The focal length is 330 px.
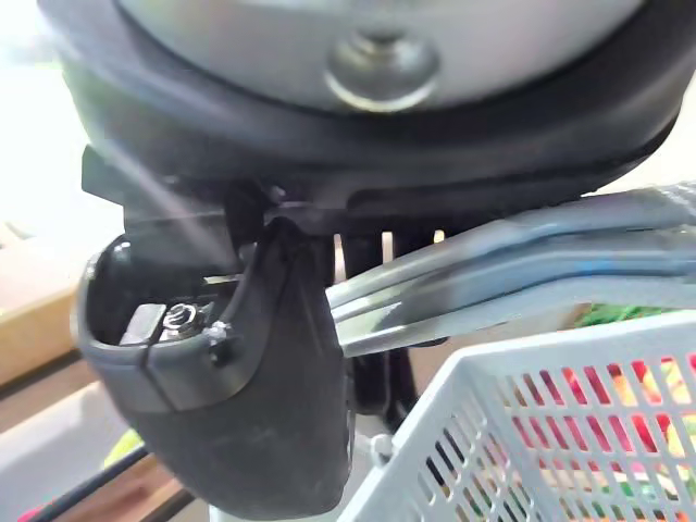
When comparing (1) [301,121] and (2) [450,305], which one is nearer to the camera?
(1) [301,121]

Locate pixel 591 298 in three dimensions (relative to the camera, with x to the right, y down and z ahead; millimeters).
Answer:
(54, 7, 74)

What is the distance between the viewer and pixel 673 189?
71mm

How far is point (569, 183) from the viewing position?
0.065m

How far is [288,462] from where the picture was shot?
0.218 feet

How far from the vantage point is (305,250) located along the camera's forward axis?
0.073 metres

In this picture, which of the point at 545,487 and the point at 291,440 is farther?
the point at 545,487

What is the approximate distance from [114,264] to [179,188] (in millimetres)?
19

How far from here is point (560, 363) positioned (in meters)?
0.265

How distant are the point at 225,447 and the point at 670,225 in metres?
0.100

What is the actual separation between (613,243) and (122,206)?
0.098 meters

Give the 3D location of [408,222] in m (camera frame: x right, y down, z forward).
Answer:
(0.012, -0.010, 0.075)

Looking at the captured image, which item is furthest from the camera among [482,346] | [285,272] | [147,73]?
[482,346]

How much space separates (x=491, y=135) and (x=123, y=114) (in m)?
0.057

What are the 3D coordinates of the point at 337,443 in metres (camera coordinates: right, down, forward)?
(-0.004, 0.042, 0.078)

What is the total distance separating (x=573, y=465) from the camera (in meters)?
0.263

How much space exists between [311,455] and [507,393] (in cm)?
23.9

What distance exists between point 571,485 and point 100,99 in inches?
14.67

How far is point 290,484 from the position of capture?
0.070 m

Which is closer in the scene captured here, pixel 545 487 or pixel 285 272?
pixel 285 272

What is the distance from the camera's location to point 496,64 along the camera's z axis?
4.9cm

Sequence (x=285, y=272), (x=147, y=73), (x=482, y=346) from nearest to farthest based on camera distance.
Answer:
(x=147, y=73), (x=285, y=272), (x=482, y=346)

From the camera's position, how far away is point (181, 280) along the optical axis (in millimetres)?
61
